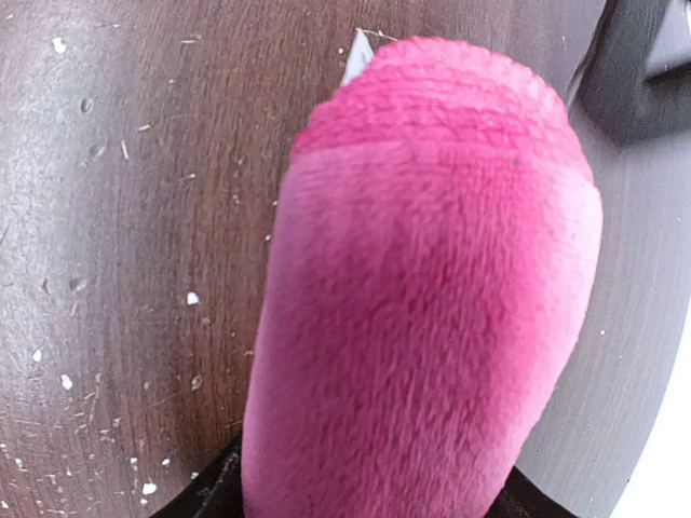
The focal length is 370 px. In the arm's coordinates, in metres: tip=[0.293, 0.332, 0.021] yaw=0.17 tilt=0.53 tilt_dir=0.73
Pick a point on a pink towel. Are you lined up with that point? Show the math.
Pink towel: pixel (435, 247)
Spot straight below the gripper: (337, 429)
Error right in the image ≈ -0.003 m
Error up in the image ≈ 0.060 m
Image right, in the arm's axes = (cos(yaw), sin(yaw)) = (cos(0.17), sin(0.17)) = (0.986, 0.169)
Image up, in the arm's axes = (-sin(yaw), cos(yaw)) = (-0.169, 0.986)
Move = error right × image right + error up × image up = -0.003 × (0.986, 0.169) + 0.060 × (-0.169, 0.986) = (-0.013, 0.059) m
Target = tip + move = (0.293, 0.332) + (-0.013, 0.059) = (0.280, 0.391) m
Distance to move = √((-0.013)² + 0.059²) = 0.060 m
Lined up (within 0.02 m)? 0.060 ≥ 0.02, so no
